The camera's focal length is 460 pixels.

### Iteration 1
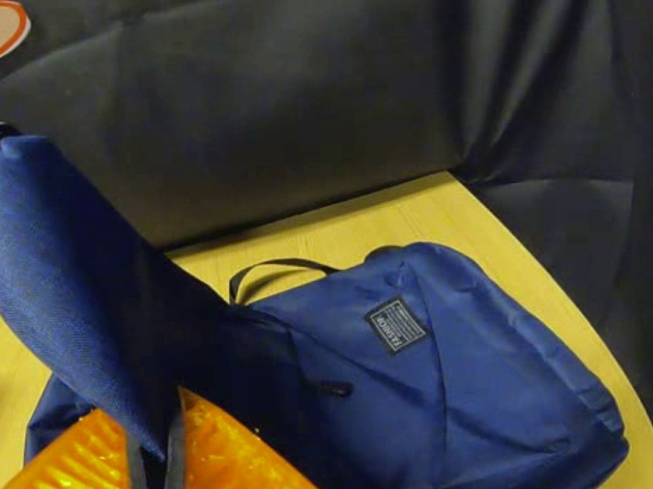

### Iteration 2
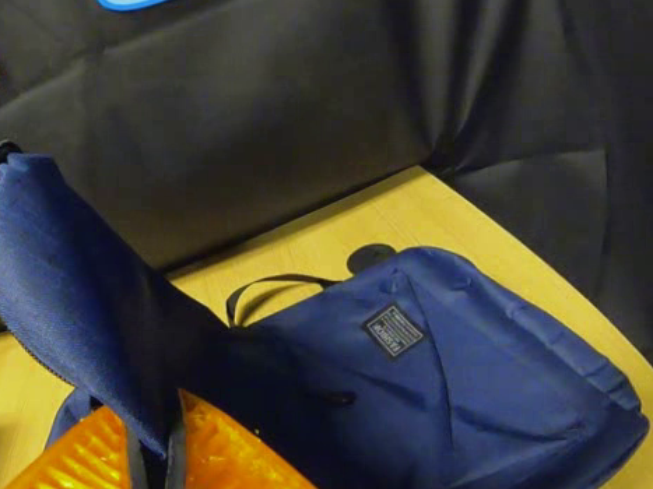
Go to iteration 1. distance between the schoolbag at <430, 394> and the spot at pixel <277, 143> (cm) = 34.1
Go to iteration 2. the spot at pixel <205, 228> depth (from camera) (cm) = 53.8
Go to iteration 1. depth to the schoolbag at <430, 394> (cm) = 30.1
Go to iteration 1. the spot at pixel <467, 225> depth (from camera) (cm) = 53.6
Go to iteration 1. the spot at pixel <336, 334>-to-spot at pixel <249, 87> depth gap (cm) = 8.8
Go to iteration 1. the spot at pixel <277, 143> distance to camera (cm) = 49.5
